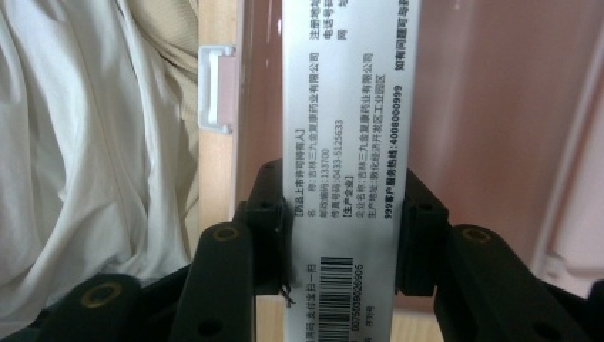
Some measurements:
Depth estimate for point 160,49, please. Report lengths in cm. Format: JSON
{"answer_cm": 28.6}

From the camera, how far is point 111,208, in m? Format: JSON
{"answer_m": 0.273}

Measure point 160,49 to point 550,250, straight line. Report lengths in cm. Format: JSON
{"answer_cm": 38.9}

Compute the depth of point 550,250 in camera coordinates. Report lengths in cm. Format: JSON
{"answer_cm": 26.2}

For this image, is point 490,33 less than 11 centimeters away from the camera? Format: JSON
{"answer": false}

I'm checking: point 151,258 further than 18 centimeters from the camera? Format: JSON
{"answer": true}

